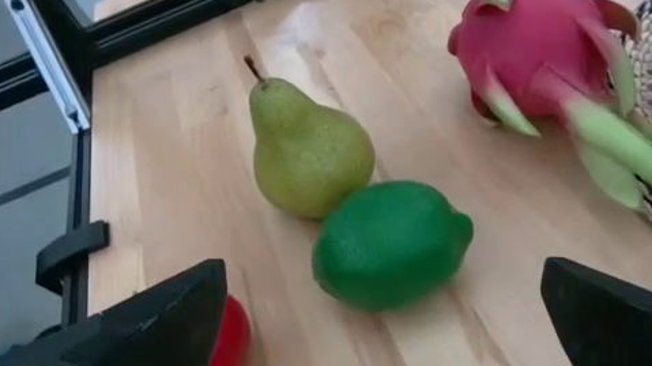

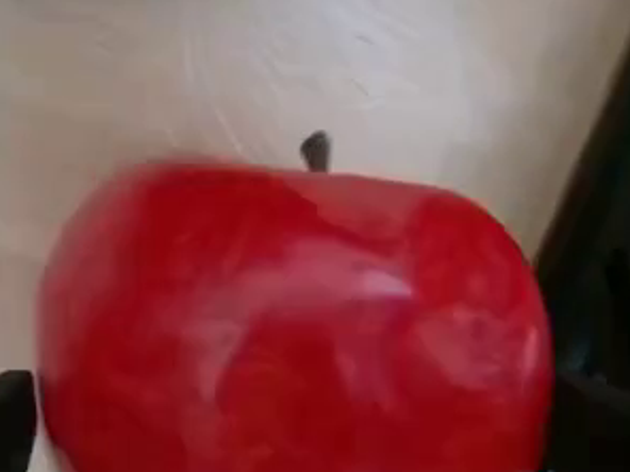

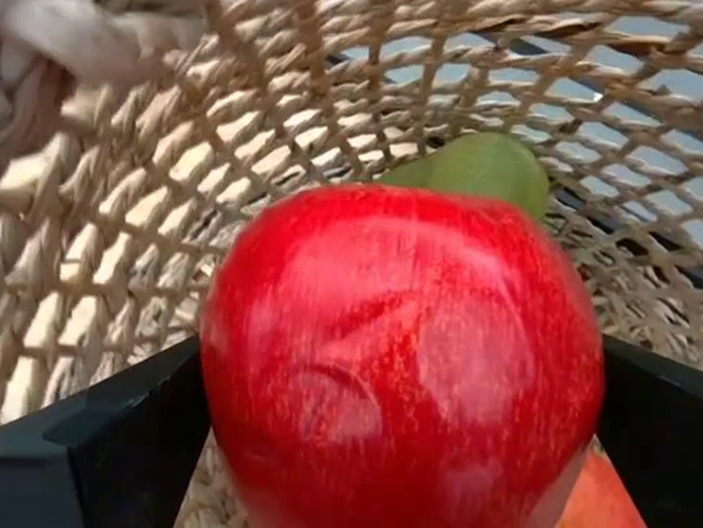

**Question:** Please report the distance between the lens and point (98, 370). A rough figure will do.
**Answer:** 20 cm

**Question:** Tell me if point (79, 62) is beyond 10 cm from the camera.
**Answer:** Nope

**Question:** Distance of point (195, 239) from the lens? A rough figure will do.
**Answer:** 23 cm

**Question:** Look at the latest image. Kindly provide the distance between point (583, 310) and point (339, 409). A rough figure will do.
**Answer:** 5 cm

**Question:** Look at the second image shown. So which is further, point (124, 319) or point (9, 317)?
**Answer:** Point (9, 317)

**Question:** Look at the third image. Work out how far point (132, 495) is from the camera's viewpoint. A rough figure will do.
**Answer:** 7 cm

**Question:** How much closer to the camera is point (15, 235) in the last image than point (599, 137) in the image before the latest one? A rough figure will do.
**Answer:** 7 cm

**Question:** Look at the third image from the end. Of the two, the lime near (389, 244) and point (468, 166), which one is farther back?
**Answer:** Point (468, 166)

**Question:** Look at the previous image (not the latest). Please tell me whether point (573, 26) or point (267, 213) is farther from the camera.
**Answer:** Point (573, 26)

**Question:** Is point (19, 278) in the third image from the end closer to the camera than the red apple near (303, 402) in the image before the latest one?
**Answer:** Nope

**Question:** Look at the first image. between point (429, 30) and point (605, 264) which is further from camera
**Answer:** Point (429, 30)

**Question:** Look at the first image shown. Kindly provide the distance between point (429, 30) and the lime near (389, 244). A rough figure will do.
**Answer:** 26 cm

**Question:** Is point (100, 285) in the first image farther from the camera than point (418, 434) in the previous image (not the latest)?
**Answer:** Yep

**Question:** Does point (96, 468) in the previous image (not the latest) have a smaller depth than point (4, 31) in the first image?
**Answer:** Yep

